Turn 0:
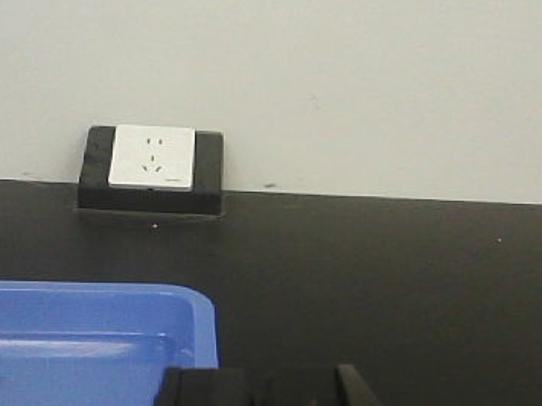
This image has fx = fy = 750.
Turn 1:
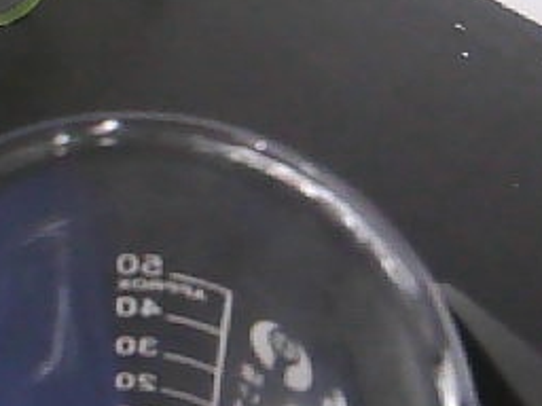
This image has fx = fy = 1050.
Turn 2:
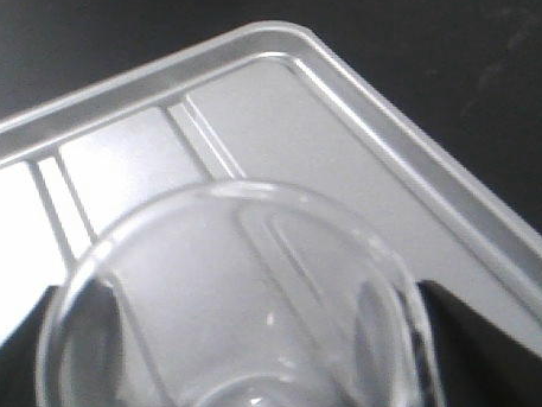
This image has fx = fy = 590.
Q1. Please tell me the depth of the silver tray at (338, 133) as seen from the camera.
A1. Around 182 mm.

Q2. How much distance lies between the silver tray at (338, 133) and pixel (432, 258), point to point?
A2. The distance is about 51 mm.

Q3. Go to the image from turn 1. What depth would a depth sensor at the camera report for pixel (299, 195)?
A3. 118 mm from the camera.

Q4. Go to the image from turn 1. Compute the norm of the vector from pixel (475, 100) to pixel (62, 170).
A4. Close to 632 mm.

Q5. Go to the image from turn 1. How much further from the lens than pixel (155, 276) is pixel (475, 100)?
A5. Roughly 602 mm farther from the camera.

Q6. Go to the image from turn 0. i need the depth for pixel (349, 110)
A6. The depth is 844 mm.

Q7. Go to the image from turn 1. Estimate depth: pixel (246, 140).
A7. Somewhere near 121 mm.

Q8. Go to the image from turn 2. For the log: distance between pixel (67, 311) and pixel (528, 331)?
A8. 101 mm

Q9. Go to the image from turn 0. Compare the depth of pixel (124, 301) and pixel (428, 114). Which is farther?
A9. The more distant is pixel (428, 114).

